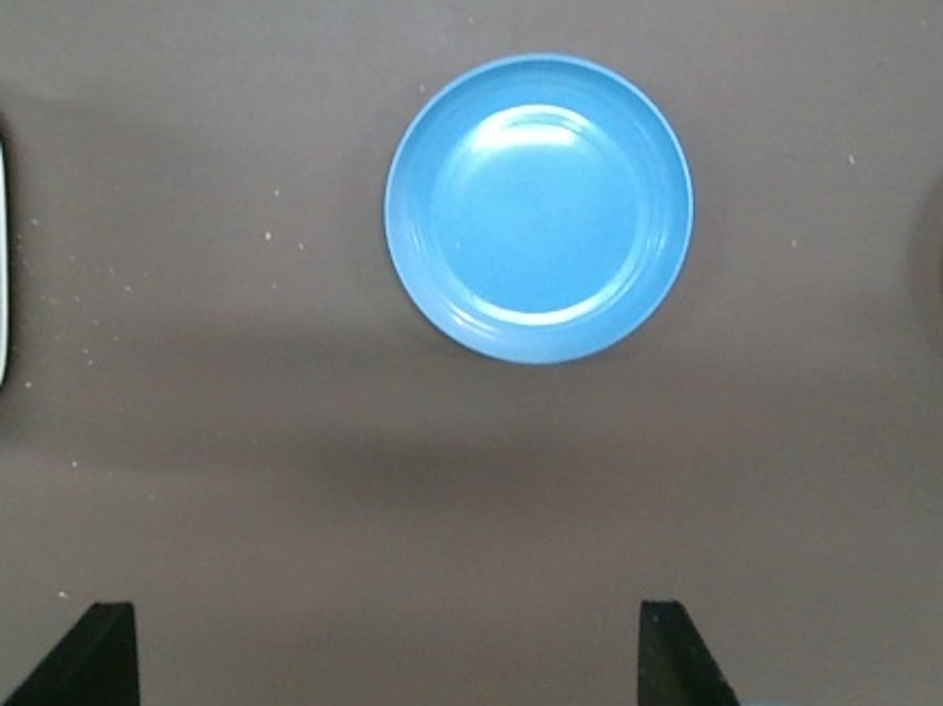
the blue plate at [538, 198] real width: 19.8cm
viewer distance to the blue plate at [538, 198]: 56.6cm
